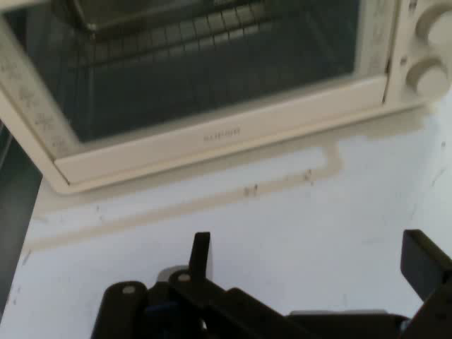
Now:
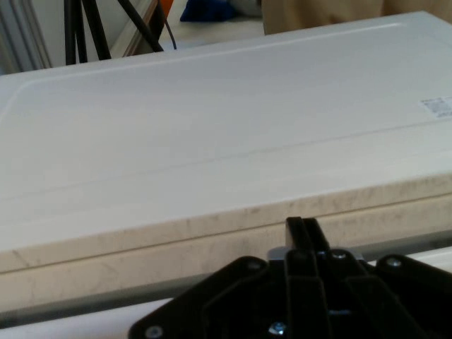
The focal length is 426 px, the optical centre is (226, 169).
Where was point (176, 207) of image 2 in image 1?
out of view
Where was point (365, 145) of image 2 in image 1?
out of view
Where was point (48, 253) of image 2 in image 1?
out of view
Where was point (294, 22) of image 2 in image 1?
out of view
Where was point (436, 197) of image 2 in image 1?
out of view
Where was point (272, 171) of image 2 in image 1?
out of view
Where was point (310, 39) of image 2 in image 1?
out of view
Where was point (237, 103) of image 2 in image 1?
out of view
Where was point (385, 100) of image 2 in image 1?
out of view
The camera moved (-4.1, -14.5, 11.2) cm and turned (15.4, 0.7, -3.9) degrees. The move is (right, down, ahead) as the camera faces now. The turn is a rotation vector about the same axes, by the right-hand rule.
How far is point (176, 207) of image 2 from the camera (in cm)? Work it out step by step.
Same point in image 1: out of view, so can't triangulate
Depth by eye ≈ 25.5 cm
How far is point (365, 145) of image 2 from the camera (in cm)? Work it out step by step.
Same point in image 1: out of view, so can't triangulate
Depth by eye ≈ 29.0 cm
